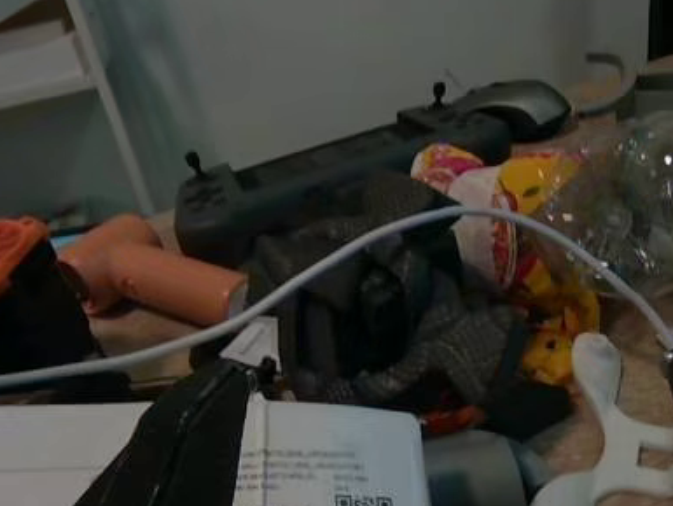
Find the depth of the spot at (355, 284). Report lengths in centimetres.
Close to 23.7 cm.
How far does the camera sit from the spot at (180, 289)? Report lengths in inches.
Approximately 13.3 in.
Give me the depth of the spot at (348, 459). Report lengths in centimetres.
Roughly 17.6 cm from the viewpoint.
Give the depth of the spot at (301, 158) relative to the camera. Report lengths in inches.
Maybe 17.0 in.
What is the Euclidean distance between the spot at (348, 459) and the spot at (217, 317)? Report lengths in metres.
0.158 m
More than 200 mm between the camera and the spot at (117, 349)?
Yes.
